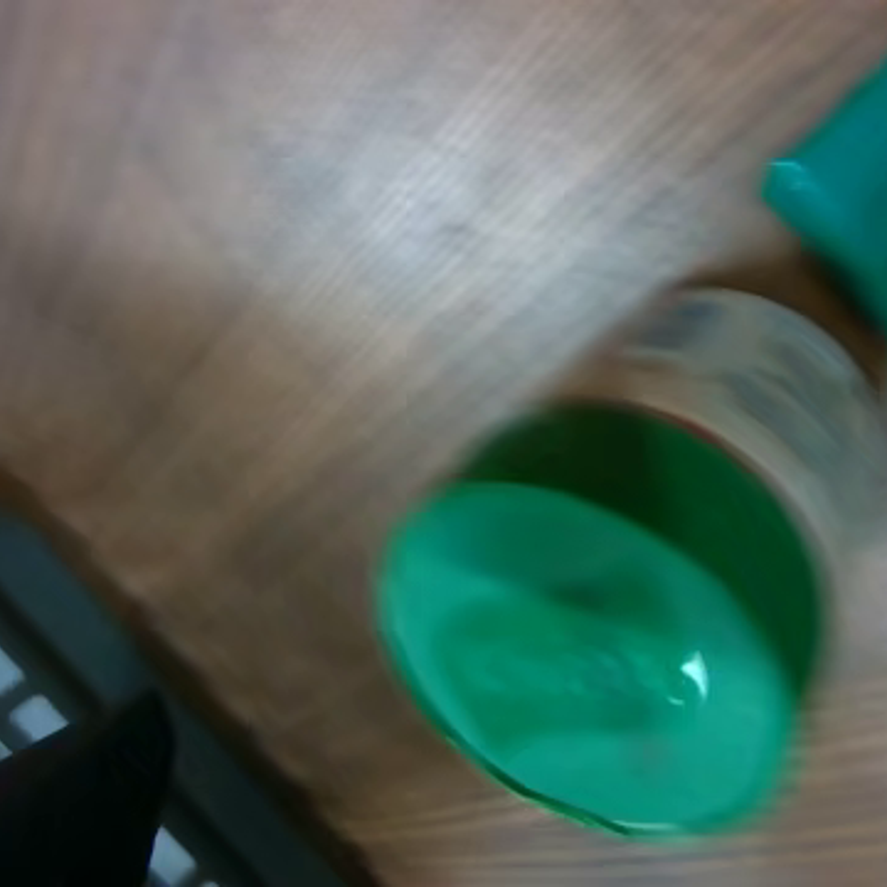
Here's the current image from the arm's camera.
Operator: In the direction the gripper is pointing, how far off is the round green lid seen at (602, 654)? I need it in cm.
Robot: Counting only the direction the gripper points, the round green lid seen at (602, 654) is ahead of the jaw tips by 1.5 centimeters.
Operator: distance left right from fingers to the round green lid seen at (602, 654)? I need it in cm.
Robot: Relative to the jaws, the side-to-side position of the round green lid seen at (602, 654) is 0.6 centimeters right.
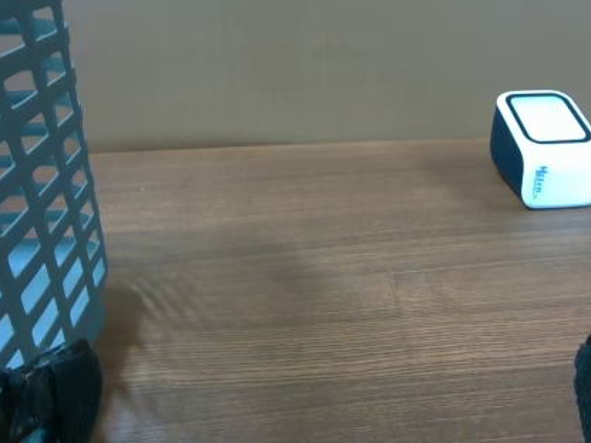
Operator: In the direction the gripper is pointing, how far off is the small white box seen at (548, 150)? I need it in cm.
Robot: Counting only the direction the gripper points, the small white box is ahead of the jaw tips by 35.7 centimeters.
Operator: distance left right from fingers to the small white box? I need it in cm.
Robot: Relative to the jaws, the side-to-side position of the small white box is 20.2 centimeters right.
